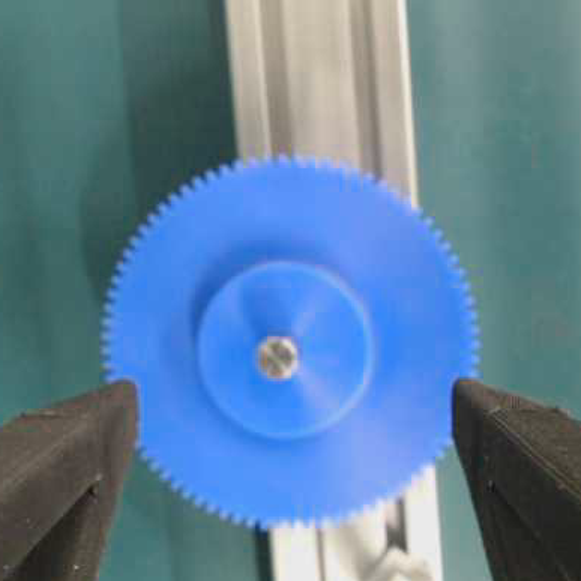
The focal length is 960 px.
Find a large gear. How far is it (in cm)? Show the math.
Location: (290, 343)
Opposite edges: (220, 171), (363, 508)
Size in the image = √((363 − 220)² + (508 − 171)²) = 366 px
Physical size ≈ 12.3 cm
Distance = focal length × physical size ÷ size in the image = 960 × 12.3 ÷ 366 = 32.3 cm
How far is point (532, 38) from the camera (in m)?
0.347
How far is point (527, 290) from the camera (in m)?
0.362
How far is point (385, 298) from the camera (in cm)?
31.5
